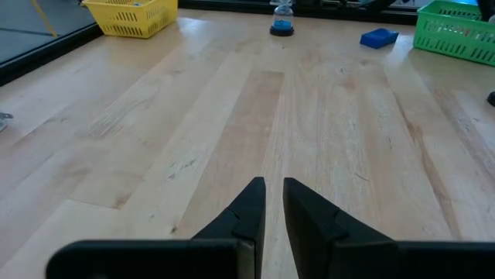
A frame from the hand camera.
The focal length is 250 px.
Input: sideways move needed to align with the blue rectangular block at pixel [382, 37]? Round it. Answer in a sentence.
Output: Laterally, the blue rectangular block at pixel [382, 37] lies away from the gripper tips by 21 centimeters to the right.
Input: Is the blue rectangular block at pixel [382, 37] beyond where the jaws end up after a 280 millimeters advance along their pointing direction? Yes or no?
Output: Yes
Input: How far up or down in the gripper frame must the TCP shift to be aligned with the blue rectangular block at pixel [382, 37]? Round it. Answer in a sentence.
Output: The up/down offset of the blue rectangular block at pixel [382, 37] from the tool axis, in the gripper's own frame, is 8 centimeters up.
